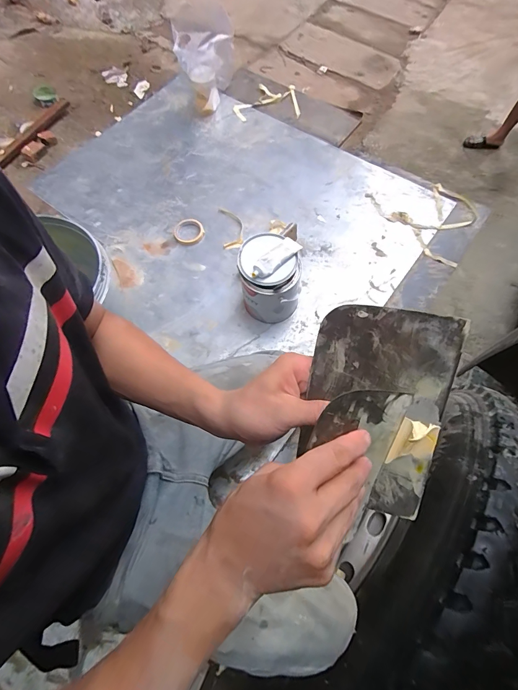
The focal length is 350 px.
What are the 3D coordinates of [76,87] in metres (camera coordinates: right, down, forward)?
(-1.149, -1.625, 2.176)

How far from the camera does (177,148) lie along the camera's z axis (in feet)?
3.809

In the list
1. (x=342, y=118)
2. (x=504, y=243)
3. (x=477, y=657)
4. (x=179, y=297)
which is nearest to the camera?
(x=477, y=657)

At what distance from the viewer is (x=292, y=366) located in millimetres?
315

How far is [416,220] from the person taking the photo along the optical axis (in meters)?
1.076

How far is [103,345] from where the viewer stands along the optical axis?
1.282 feet

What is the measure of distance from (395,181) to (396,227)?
19.1cm

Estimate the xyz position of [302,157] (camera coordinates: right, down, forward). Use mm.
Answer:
(146, -637, 1175)

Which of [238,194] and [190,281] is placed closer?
[190,281]

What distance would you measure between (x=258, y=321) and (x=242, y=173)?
0.548 meters

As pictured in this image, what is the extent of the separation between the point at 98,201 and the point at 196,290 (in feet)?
1.647

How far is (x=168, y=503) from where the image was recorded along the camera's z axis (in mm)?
519

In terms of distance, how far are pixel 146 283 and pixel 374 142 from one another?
2.050 m

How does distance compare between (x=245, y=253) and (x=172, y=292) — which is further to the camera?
(x=172, y=292)

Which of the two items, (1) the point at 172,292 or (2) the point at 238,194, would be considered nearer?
(1) the point at 172,292

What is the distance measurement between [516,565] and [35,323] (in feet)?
2.271

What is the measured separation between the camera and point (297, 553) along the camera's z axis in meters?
0.222

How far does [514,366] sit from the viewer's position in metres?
1.054

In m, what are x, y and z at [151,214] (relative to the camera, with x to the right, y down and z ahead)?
(-0.346, -0.420, 1.113)

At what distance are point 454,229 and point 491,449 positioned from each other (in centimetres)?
71.2

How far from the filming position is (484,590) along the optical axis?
0.496 metres

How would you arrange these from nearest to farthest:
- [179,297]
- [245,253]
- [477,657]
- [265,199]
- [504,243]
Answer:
[477,657], [245,253], [179,297], [265,199], [504,243]

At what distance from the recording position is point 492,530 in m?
0.533
